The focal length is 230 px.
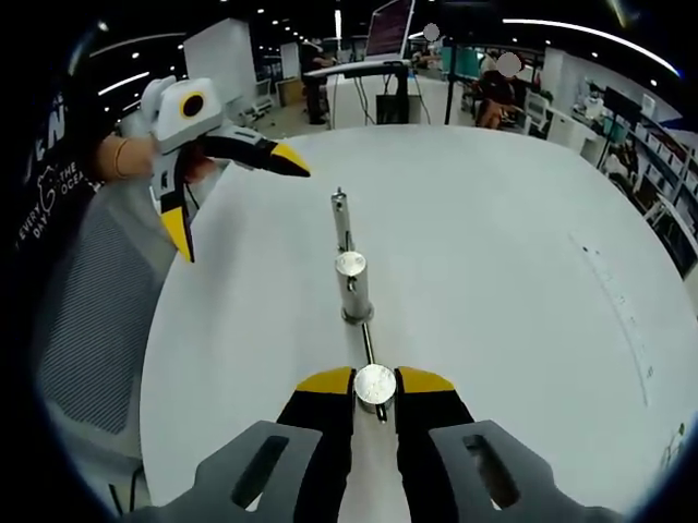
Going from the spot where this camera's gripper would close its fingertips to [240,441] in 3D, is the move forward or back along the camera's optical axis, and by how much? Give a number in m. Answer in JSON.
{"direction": "back", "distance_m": 0.081}

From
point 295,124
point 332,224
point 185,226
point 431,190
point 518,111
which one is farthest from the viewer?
point 295,124

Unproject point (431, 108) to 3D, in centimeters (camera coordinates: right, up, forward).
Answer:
(58.7, 136.3, 159.2)

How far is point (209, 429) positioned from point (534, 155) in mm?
776

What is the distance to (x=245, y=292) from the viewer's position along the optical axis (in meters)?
0.208

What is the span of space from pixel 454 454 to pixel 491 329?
154 millimetres

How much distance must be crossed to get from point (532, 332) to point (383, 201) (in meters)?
0.231

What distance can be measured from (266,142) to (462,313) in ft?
0.831

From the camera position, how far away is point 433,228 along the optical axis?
0.826 ft

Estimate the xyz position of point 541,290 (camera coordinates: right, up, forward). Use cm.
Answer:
(18.7, -2.5, 18.9)

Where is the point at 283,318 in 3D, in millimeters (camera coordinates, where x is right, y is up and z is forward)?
(-70, -46, 189)

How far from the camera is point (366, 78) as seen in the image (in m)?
1.481

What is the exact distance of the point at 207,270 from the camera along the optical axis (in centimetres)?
22.9

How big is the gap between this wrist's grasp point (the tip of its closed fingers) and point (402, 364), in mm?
45

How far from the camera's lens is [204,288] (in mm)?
213

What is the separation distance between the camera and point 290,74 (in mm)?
3322

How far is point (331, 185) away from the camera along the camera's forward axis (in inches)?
12.63

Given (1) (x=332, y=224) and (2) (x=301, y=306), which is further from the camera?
(1) (x=332, y=224)

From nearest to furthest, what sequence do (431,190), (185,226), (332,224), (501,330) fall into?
(185,226), (501,330), (332,224), (431,190)

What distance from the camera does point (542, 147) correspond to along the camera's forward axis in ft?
1.585

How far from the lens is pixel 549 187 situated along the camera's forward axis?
32.2cm

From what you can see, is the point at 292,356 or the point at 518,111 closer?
the point at 292,356

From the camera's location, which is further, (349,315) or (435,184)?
(435,184)

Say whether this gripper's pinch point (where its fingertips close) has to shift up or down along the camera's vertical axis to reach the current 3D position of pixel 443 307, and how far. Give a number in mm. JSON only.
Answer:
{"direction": "up", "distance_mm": 26}

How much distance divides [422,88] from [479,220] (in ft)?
6.300

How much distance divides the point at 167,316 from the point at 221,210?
0.186 metres

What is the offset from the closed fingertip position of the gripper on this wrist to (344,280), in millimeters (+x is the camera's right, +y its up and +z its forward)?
(-16, 53, 18)
